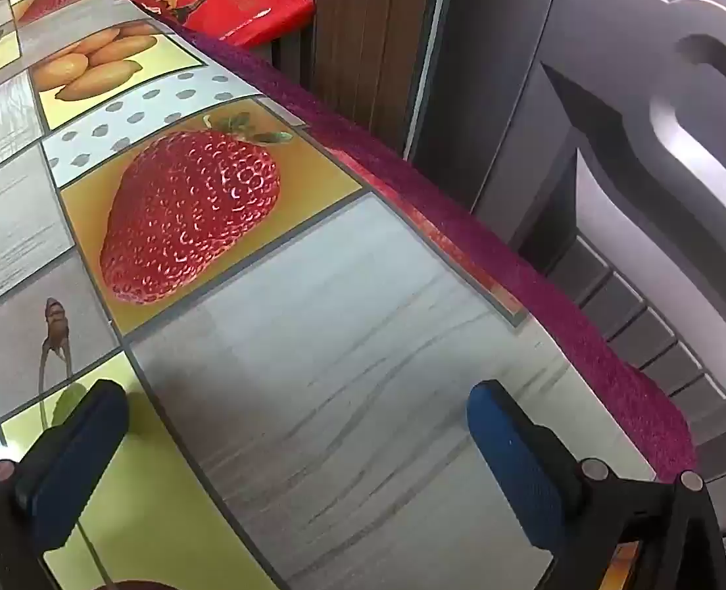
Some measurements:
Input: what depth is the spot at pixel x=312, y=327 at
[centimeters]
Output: 12.2 cm
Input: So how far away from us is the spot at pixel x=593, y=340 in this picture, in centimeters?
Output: 13.4 cm
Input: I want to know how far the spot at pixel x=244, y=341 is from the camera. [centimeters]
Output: 11.7 cm
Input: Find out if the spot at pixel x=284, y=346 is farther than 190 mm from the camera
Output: no
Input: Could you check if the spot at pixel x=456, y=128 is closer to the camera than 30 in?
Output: yes
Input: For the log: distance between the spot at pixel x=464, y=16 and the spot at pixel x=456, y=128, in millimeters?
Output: 130 mm
